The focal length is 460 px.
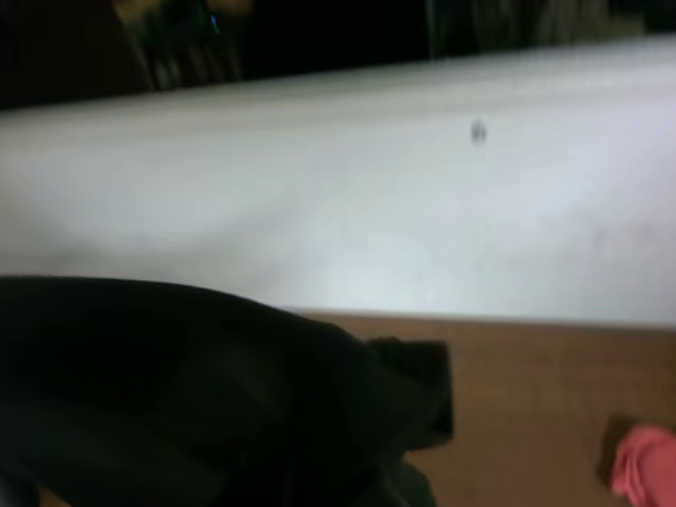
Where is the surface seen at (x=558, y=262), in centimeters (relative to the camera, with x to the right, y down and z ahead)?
(30.1, 1.3, 64.8)

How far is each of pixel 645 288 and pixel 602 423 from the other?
0.196 m

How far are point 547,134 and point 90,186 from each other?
2.104ft

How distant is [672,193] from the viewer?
55.0 centimetres

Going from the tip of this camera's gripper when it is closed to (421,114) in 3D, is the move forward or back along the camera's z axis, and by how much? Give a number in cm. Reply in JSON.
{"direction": "forward", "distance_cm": 43.5}

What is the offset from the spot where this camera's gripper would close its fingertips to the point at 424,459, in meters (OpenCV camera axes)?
(0.119, 0.234, 0.508)

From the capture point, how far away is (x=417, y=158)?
569 millimetres

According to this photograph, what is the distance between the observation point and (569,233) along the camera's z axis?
612 millimetres

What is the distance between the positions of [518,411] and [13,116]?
33.09 inches

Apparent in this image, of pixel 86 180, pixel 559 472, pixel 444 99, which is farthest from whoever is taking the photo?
pixel 86 180

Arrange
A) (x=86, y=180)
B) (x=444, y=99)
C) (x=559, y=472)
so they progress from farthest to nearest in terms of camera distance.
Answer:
(x=86, y=180) > (x=559, y=472) > (x=444, y=99)

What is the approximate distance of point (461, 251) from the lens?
66.1cm

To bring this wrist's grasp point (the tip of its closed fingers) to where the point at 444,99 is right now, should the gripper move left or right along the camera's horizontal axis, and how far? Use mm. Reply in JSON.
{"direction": "right", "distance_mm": 125}

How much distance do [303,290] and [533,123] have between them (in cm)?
43.0

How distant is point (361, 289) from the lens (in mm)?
750

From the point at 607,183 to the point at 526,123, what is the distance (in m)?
0.129

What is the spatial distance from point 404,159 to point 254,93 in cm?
20.7

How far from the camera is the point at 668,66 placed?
0.469m

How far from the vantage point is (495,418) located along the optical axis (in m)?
0.630

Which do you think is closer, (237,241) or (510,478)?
(510,478)

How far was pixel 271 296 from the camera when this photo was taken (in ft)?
2.636

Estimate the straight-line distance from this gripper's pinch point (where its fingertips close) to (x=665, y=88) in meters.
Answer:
0.541

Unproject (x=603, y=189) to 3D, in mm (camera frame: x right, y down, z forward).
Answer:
(313, -76, 561)

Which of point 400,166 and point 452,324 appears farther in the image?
point 452,324

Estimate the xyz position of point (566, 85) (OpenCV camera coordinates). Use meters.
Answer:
(0.237, -0.175, 0.490)

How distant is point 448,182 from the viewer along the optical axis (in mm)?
587

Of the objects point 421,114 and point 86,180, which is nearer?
point 421,114
